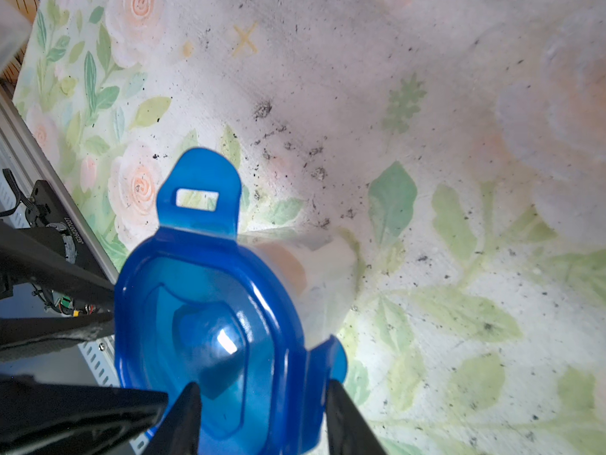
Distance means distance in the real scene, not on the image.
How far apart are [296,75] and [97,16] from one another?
26.8 centimetres

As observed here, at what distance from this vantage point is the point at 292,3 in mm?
224

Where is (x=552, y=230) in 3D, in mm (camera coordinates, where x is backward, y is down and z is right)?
(-188, 2, 140)

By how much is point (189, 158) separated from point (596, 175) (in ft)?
0.70

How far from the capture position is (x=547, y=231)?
0.620 ft

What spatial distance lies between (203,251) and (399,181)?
15.4cm

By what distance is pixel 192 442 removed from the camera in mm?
77

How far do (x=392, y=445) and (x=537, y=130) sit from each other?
0.22m

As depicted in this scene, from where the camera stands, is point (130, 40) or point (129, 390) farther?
point (130, 40)

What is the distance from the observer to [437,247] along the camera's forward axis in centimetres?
20.7

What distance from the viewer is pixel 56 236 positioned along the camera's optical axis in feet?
1.06

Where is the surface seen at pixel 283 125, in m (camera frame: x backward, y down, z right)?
(-0.235, -0.077, -0.018)

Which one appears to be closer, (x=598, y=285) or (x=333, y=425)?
(x=333, y=425)

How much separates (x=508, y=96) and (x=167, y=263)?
0.686 ft

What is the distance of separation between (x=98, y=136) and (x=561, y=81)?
408mm

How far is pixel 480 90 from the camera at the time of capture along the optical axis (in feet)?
0.63

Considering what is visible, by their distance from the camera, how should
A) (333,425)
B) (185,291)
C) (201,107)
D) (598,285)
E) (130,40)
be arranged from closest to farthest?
(333,425)
(185,291)
(598,285)
(201,107)
(130,40)

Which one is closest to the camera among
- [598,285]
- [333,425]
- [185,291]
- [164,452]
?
[164,452]

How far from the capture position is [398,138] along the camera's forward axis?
0.21 metres

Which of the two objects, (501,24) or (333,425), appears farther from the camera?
(501,24)

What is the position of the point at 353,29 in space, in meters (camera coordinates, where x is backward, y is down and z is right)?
(-0.212, -0.131, 0.034)

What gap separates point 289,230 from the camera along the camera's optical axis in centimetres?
23.6

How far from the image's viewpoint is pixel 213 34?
0.818 ft
